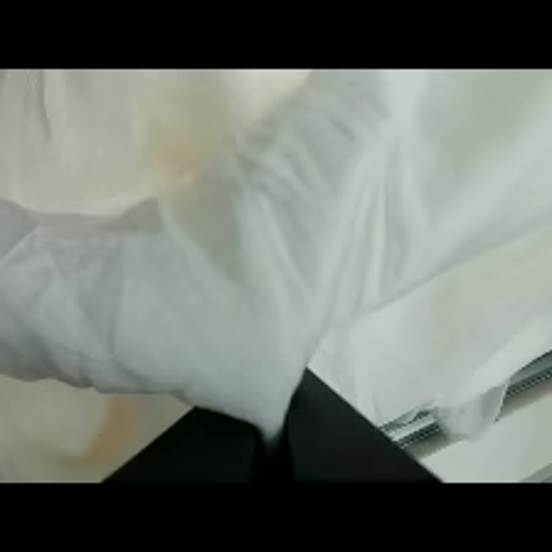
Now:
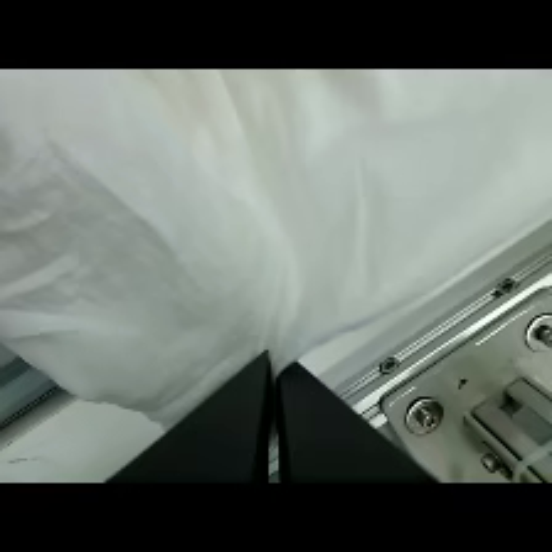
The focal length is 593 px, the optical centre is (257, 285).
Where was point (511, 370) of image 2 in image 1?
out of view
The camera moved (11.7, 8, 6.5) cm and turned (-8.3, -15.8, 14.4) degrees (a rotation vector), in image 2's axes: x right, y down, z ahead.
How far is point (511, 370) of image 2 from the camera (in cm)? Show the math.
Same point in image 1: out of view, so can't triangulate
Depth by eye: about 28.2 cm
